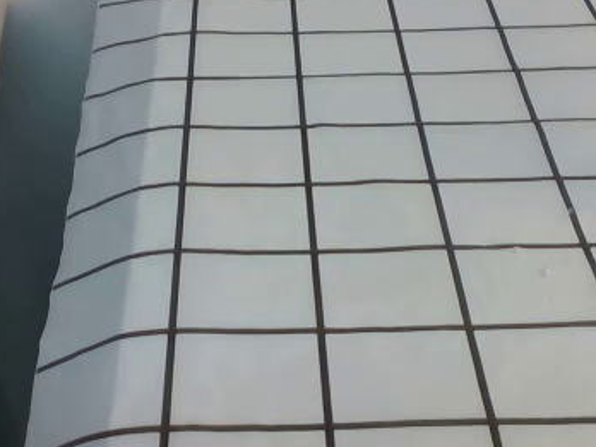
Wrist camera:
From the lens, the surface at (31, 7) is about 607 mm away.
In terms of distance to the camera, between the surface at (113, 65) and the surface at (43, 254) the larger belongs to the surface at (43, 254).
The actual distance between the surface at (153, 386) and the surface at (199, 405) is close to 17 mm.
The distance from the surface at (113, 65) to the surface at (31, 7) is 132 mm.
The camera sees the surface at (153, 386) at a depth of 337 mm.
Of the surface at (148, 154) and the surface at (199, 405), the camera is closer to the surface at (199, 405).
